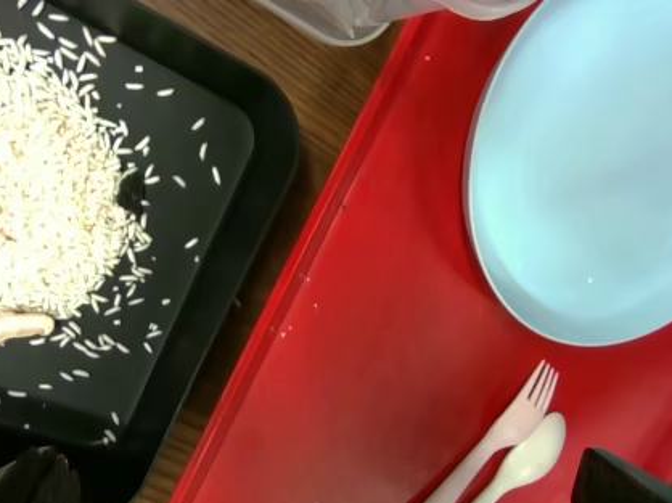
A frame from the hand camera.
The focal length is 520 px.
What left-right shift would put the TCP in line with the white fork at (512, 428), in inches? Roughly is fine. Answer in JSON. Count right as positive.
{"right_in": 4}

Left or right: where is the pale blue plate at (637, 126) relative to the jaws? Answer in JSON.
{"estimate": "right"}

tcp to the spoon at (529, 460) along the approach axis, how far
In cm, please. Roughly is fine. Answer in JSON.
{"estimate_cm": 16}

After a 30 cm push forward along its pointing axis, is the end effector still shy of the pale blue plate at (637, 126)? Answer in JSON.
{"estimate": false}

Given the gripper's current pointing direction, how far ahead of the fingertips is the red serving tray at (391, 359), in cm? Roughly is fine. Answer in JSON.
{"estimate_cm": 15}

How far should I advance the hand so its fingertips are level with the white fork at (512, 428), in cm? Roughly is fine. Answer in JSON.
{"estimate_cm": 16}

